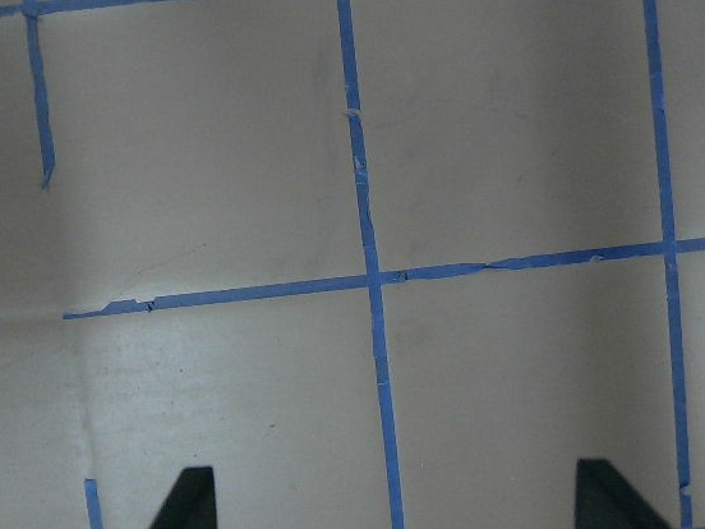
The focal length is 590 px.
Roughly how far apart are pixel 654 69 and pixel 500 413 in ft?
0.99

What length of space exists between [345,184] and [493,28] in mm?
168

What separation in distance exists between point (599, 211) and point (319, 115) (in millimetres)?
236

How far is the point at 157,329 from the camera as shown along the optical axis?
47.6 centimetres

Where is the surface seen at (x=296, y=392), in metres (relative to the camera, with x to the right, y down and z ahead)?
(-0.045, 0.104, 0.481)

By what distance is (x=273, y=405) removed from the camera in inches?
18.95

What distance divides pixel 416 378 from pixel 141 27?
1.161 feet

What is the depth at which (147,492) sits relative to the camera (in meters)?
0.48

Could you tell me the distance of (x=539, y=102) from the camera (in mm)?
466

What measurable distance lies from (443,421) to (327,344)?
0.11 metres

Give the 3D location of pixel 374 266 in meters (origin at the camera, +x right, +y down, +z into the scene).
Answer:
(0.018, 0.002, 0.474)

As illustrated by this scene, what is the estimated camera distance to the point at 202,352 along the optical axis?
1.568 feet

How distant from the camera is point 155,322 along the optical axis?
476mm

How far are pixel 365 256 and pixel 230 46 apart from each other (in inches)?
7.71

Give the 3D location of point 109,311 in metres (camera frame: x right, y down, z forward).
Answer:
(-0.195, 0.037, 0.474)

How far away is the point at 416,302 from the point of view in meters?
0.48

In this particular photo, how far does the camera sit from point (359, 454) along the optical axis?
48.5 cm

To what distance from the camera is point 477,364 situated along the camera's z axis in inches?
18.91
